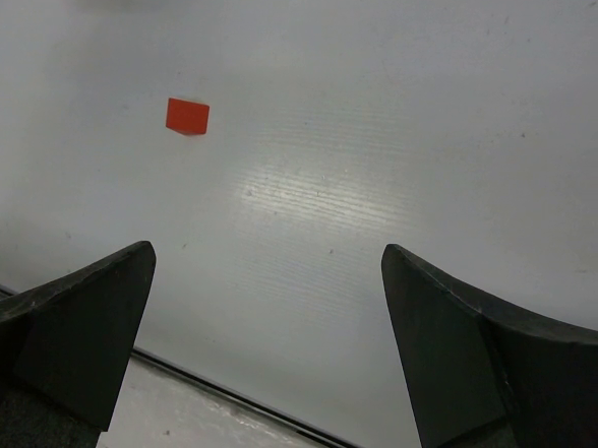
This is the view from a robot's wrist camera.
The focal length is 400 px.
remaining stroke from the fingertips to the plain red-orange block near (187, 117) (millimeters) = 227
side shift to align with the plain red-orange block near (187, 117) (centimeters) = 8.6 to the left
